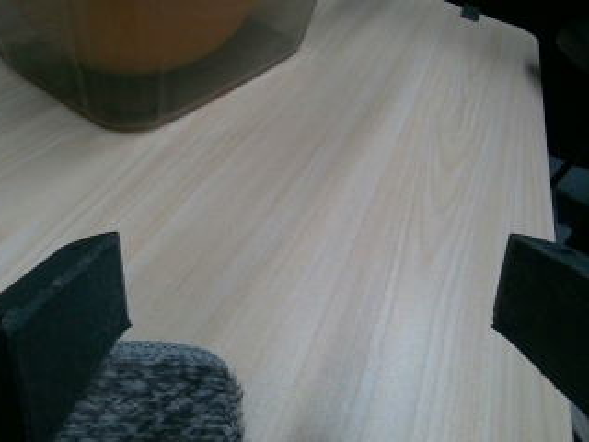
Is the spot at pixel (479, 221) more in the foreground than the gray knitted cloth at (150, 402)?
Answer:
no
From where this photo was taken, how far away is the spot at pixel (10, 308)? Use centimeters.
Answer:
~5.8 centimeters
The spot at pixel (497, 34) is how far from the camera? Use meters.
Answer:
~0.459 meters
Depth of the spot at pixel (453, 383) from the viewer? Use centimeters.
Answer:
~16.3 centimeters
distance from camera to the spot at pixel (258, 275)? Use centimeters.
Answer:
~17.6 centimeters
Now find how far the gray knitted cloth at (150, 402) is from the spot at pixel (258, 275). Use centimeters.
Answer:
~7.3 centimeters
